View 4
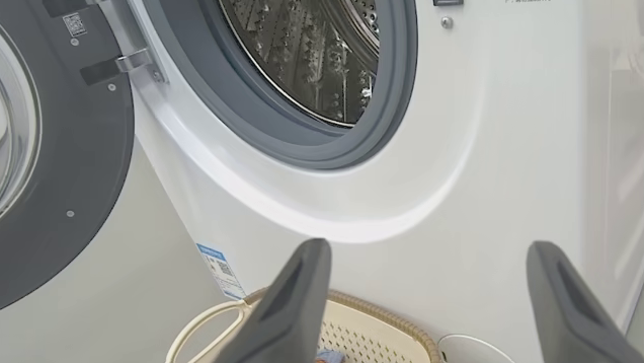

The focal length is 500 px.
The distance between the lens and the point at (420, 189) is 421 millimeters.
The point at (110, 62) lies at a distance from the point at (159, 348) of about 439 millimeters.
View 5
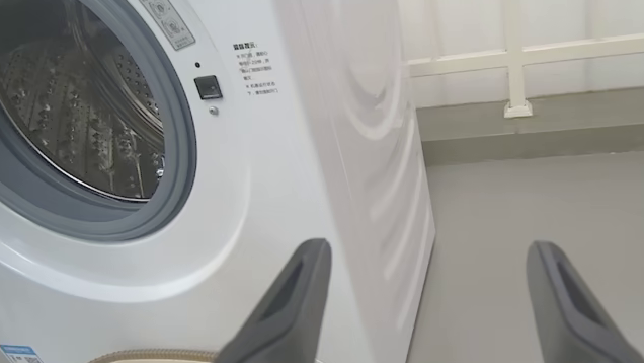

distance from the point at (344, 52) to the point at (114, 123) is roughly 345 millimeters
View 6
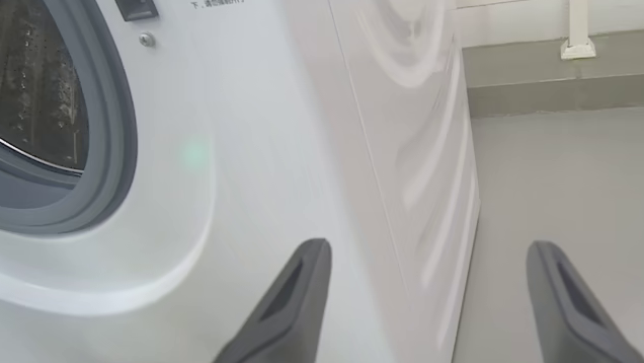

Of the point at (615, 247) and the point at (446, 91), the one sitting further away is the point at (615, 247).
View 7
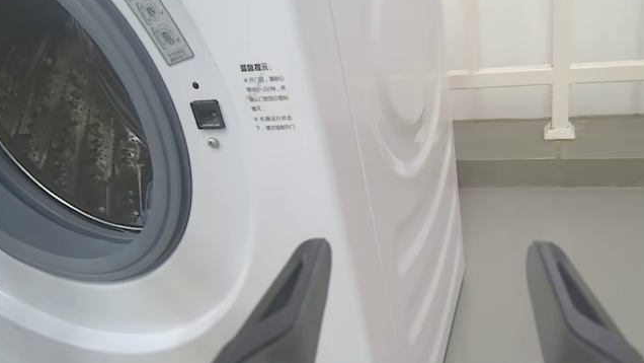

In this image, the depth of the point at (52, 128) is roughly 603 millimeters.
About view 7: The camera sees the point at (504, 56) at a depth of 1047 millimeters.
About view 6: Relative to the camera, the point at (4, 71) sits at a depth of 528 millimeters.
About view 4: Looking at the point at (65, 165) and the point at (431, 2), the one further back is the point at (65, 165).
